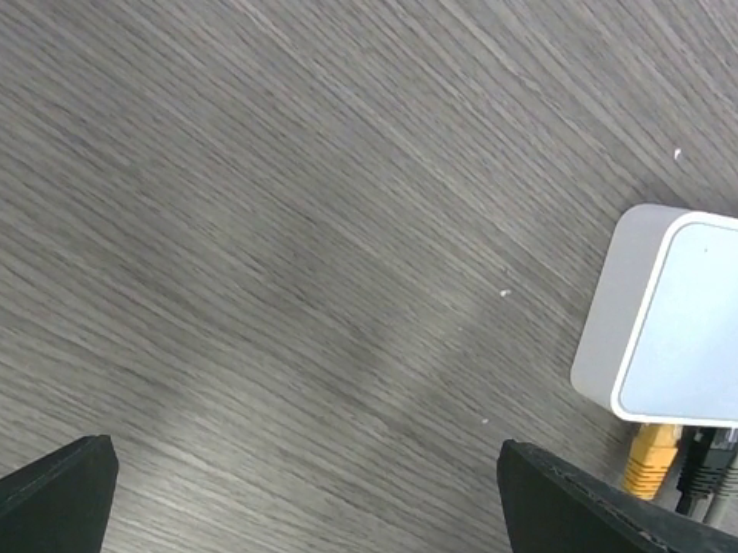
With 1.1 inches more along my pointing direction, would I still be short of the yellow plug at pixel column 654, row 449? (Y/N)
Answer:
Y
